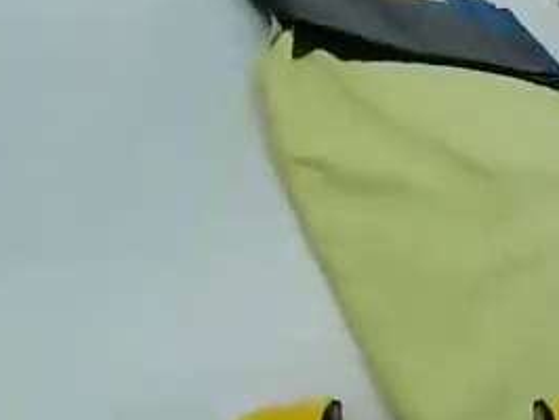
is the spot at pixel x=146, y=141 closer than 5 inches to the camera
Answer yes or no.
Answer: no
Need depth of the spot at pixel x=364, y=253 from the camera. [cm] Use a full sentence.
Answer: From where the picture was taken, the spot at pixel x=364, y=253 is about 16.4 centimetres away.
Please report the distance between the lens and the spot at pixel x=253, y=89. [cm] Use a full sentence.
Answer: Relative to the camera, the spot at pixel x=253, y=89 sits at a depth of 21.3 centimetres.
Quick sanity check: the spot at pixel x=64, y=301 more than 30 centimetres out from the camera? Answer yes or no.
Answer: no
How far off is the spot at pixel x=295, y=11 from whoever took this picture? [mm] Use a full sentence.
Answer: Measured from the camera, the spot at pixel x=295, y=11 is 241 millimetres away.
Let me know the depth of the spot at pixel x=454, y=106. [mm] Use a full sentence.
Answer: Seen from the camera, the spot at pixel x=454, y=106 lies at a depth of 251 millimetres.
